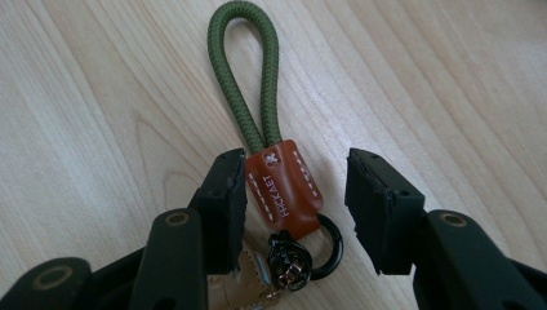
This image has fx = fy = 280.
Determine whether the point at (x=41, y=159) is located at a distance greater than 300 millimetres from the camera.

no

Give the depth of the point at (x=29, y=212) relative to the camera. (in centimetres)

12.6 centimetres

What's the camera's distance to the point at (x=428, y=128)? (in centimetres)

12.7 centimetres

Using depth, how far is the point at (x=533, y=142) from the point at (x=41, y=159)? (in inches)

8.8 inches

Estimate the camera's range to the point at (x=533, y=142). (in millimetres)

127 millimetres

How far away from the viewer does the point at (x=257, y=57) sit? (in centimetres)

13.0 centimetres

